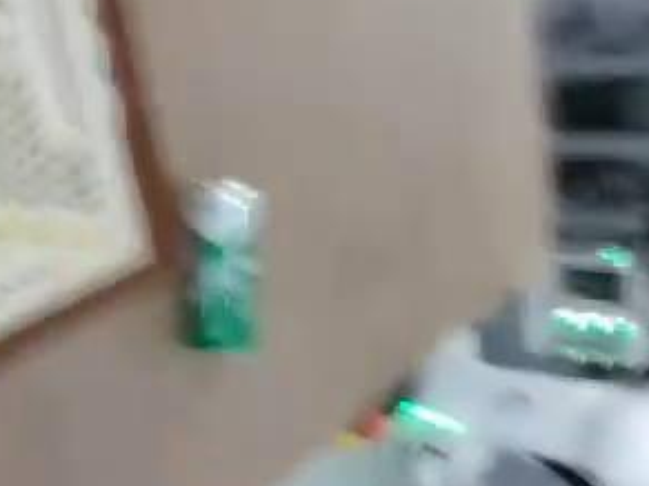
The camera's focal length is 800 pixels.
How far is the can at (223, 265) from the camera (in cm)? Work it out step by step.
Actual span ≈ 13.5 cm
Opposite edges: (219, 348), (228, 177)
Apparent span = sqrt((228 - 219)^2 + (348 - 177)^2) = 171 px
Distance = focal length * actual span / apparent span = 800 * 13.5 / 171 = 63.2 cm
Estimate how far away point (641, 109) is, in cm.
279.1
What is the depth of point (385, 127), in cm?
79.6
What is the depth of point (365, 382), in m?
0.852
